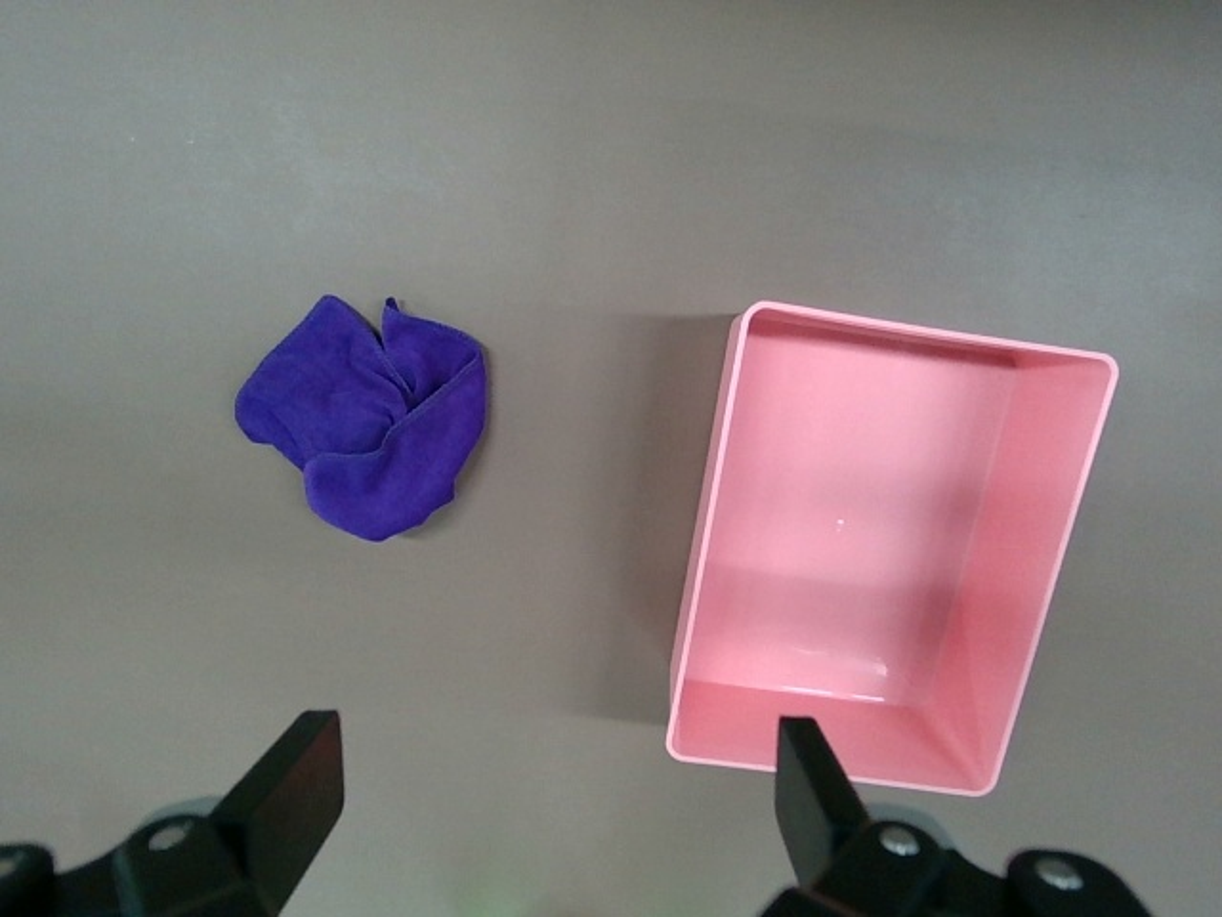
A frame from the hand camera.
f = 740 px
<question>need width of the purple cloth
Answer in centimeters. Answer in JSON.</question>
<answer>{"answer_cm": 17}</answer>
